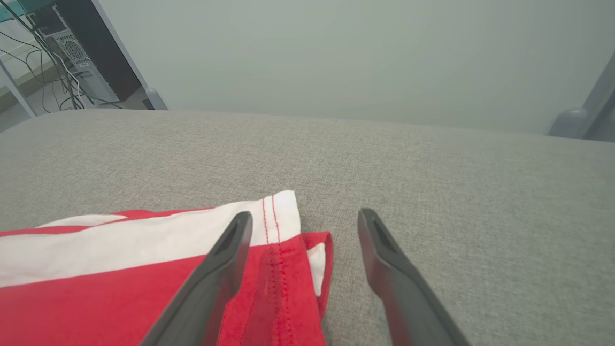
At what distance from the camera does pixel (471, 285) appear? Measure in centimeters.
Pixel (471, 285) sits about 12.6 cm away.
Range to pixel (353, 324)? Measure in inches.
The camera is 4.8 in from pixel (353, 324).
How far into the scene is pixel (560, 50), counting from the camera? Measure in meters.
That's 0.407 m.
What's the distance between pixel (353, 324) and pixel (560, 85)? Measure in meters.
I'd say 0.547 m.
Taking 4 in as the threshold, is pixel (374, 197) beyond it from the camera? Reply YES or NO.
YES
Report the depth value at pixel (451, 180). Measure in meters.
0.187 m.
